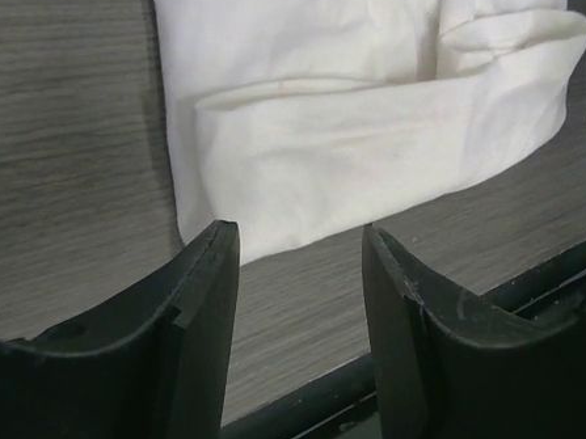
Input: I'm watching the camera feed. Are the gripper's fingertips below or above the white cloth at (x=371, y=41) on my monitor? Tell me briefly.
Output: In the frame, the gripper's fingertips are below the white cloth at (x=371, y=41).
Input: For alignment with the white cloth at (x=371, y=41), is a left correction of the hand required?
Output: no
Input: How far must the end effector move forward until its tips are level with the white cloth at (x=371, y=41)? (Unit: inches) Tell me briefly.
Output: 4.4 inches along the approach axis.
